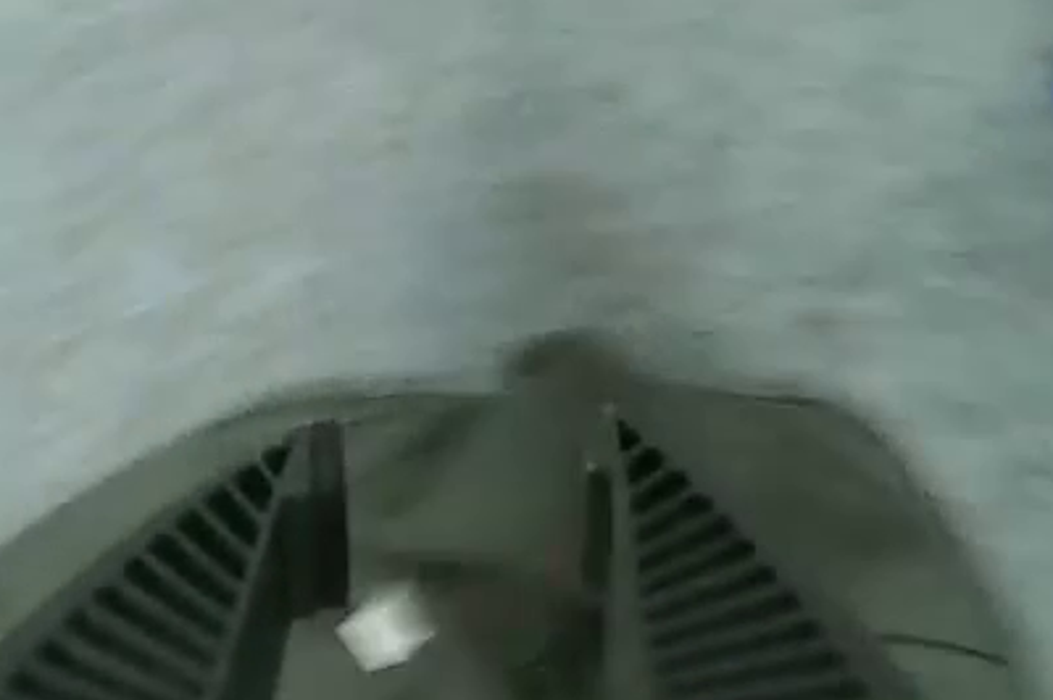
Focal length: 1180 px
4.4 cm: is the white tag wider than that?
No

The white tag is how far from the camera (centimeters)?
33.6 cm

